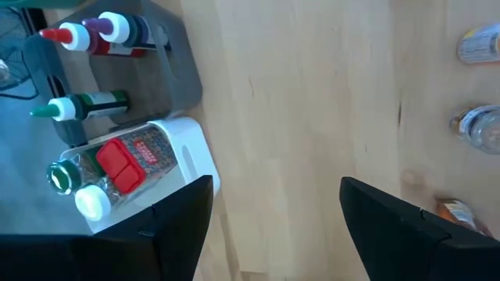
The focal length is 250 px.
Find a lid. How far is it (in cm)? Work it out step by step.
Location: (92, 202)
Edge pixels: (84, 187), (101, 218)
Apparent span = √((101 - 84)² + (218 - 187)²) = 35 px
Real span ≈ 4.3 cm
Depth = focal length · real span / apparent span = 250 · 4.3 / 35 = 30.7 cm
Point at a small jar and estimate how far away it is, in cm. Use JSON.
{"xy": [474, 123], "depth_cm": 22.4}
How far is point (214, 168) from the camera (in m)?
0.36
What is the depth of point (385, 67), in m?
0.27
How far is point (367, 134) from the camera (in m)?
0.29
